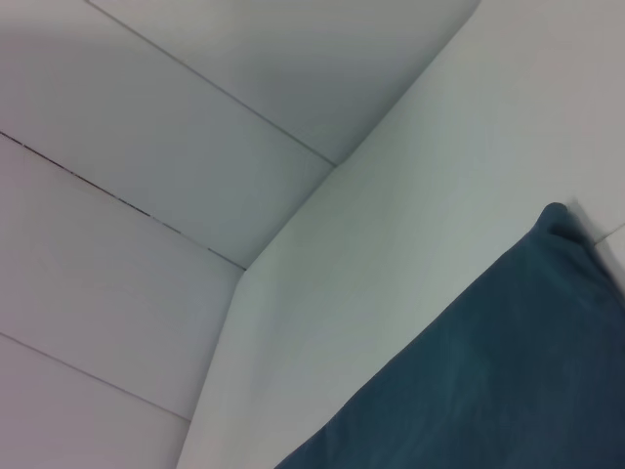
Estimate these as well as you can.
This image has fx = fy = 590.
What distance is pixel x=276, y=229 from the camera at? Approximately 49.3 inches.
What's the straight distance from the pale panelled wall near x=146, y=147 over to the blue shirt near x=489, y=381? Straight line: 35.2 inches.
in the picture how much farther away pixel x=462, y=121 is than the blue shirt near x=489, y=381 11.5 inches more distance.
